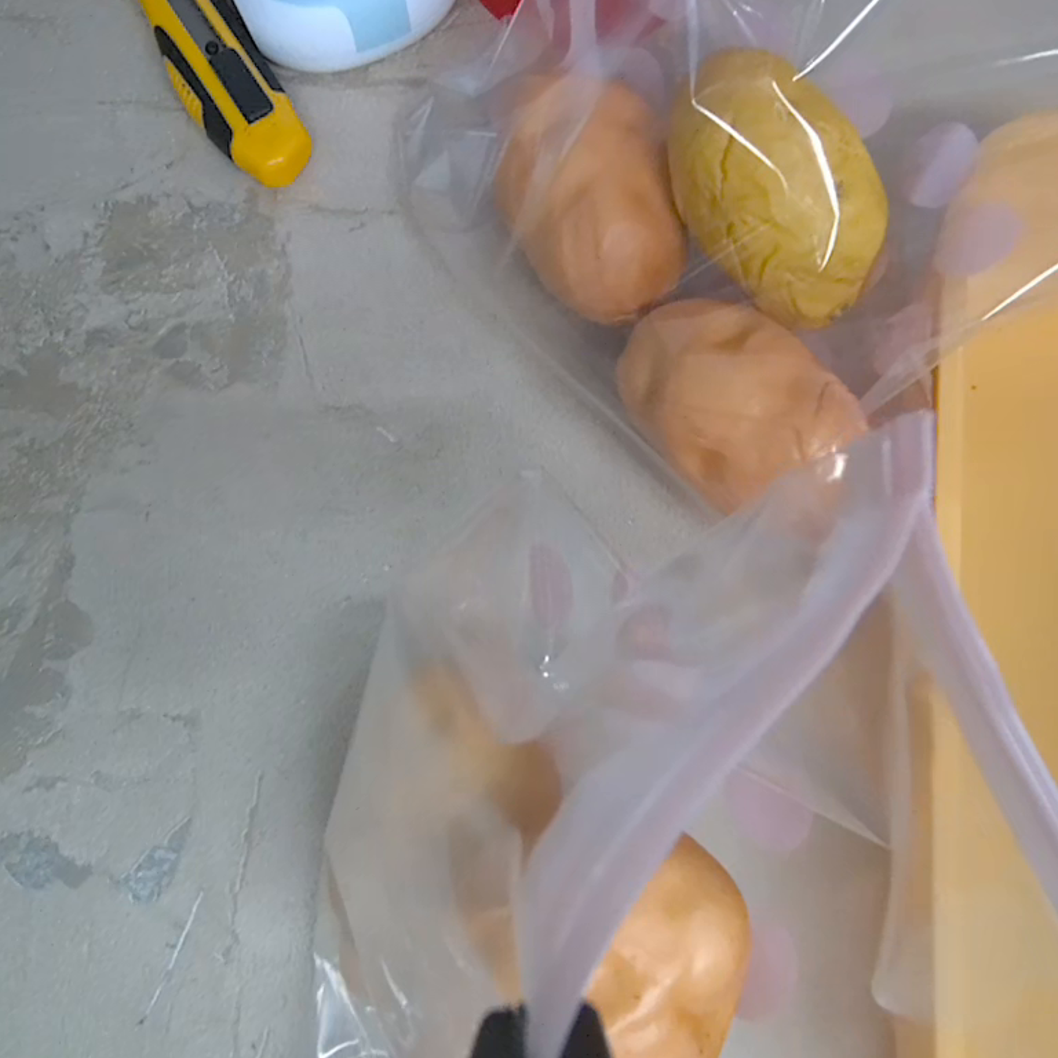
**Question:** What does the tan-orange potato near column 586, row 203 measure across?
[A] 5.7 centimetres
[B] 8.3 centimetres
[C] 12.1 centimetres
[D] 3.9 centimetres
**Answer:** A

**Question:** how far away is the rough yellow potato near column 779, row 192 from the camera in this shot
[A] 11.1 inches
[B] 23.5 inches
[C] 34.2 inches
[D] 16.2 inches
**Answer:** A

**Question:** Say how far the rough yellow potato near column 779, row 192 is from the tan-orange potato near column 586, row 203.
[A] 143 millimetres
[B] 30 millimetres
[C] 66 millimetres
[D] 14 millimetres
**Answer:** C

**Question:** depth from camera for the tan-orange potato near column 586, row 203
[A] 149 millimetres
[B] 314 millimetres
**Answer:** B

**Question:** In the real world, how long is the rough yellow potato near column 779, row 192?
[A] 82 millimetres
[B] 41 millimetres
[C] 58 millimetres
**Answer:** A

